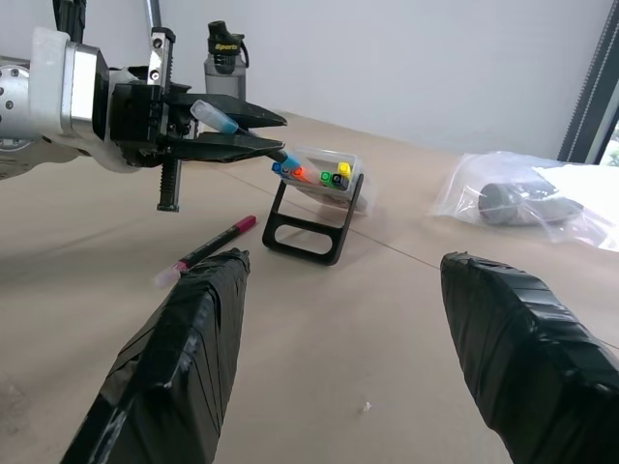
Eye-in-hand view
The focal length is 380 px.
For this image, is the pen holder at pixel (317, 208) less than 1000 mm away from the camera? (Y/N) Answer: Y.
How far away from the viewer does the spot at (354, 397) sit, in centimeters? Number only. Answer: 22.4
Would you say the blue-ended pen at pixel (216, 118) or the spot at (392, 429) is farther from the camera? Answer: blue-ended pen at pixel (216, 118)
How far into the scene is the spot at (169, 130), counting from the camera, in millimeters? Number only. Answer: 248
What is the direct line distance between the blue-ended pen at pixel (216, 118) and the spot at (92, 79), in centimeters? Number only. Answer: 7.0
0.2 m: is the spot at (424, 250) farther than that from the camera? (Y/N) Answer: Y.
